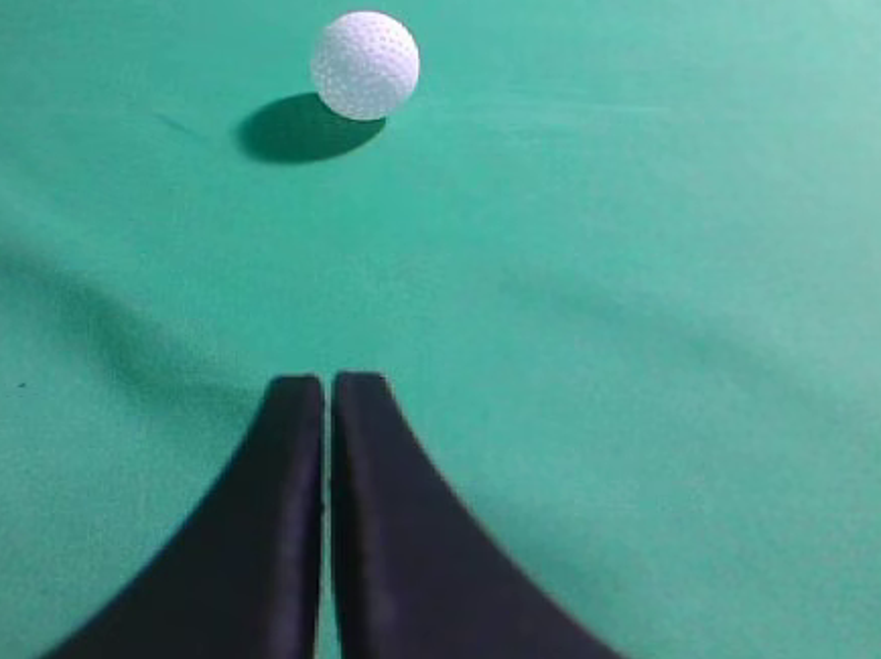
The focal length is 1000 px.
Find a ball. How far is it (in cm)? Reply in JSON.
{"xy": [366, 57], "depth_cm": 31.7}
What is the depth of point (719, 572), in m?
0.240
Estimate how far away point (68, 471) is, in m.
0.248
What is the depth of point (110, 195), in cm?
31.3
